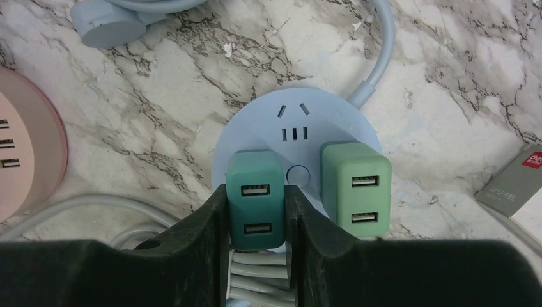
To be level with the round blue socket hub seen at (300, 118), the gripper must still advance 0.041 m.
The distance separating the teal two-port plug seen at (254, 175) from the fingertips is 0.031 m.
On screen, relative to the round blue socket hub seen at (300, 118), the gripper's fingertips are lower.
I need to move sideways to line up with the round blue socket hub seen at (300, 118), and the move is 0.023 m to the right.
